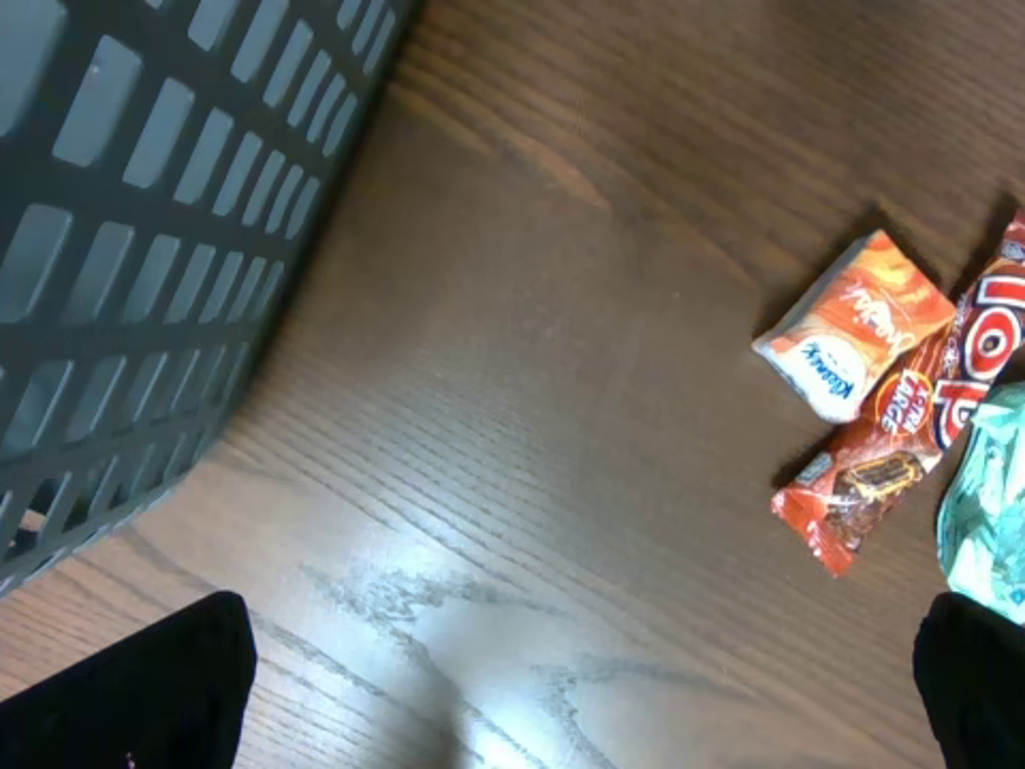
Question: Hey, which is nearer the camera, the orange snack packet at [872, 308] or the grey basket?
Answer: grey basket

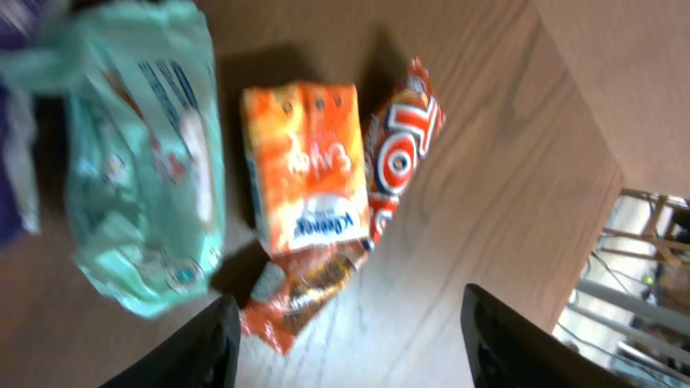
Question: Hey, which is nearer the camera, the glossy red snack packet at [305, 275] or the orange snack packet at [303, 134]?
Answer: orange snack packet

